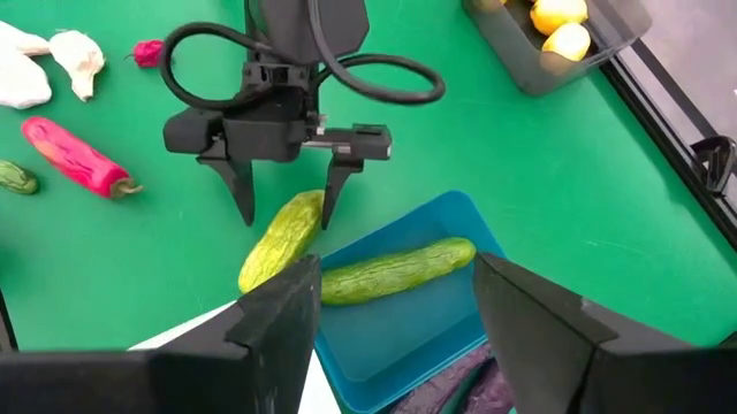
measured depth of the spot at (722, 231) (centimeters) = 45.5
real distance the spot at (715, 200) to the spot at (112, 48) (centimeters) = 74.9
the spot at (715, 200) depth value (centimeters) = 45.2
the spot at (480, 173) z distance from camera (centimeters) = 44.3
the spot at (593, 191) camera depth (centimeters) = 45.3
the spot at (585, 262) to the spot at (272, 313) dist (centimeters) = 45.2
